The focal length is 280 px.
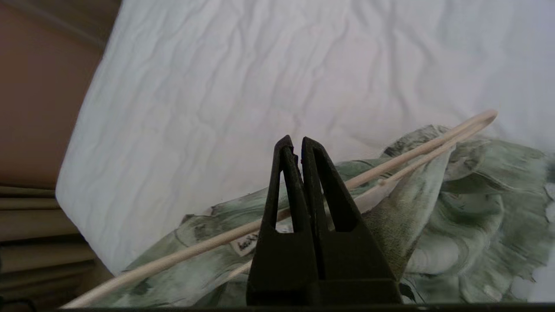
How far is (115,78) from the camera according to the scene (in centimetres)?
64.3

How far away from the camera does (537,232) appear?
0.692 feet

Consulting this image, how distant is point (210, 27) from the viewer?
0.502 meters

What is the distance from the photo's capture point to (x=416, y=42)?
1.008 ft

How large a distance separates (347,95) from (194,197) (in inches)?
11.52

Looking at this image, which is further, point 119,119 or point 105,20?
point 105,20

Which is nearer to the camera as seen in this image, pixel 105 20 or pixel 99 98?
pixel 99 98

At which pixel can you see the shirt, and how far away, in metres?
[477,207], 0.225 metres

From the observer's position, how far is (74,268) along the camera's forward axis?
1577mm

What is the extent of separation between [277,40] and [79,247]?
5.584 ft

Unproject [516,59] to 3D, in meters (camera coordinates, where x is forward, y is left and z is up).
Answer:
(0.254, -0.223, 0.091)

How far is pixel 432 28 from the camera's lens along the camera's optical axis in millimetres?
300

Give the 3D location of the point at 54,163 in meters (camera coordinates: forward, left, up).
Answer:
(1.313, 1.054, -0.029)

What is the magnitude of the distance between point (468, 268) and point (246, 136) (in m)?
0.311

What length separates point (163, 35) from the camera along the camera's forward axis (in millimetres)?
574

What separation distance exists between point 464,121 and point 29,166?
63.68 inches

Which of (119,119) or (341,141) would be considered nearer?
(341,141)

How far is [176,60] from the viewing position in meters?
0.540
